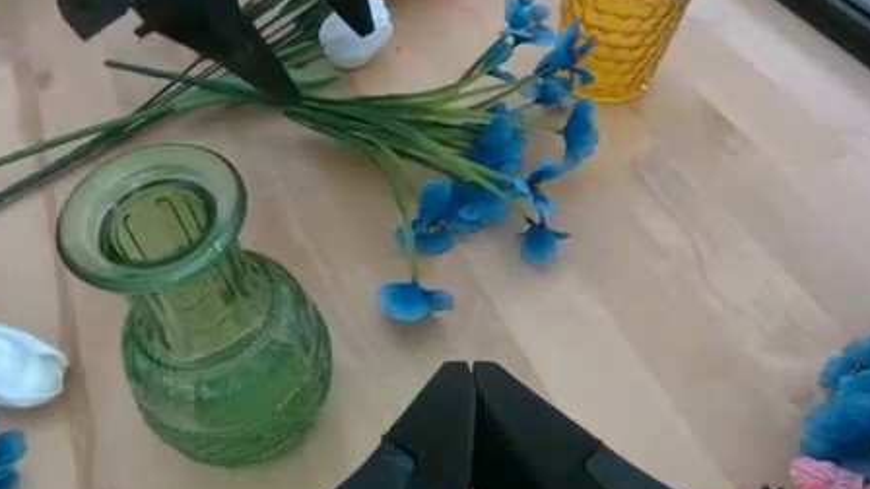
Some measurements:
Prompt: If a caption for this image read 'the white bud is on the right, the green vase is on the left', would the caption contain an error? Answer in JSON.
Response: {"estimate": "no"}

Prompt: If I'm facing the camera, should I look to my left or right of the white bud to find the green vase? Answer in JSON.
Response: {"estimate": "right"}

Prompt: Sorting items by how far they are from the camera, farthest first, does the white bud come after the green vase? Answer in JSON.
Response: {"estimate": "no"}

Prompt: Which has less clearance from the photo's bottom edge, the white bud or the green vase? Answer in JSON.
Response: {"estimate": "the green vase"}

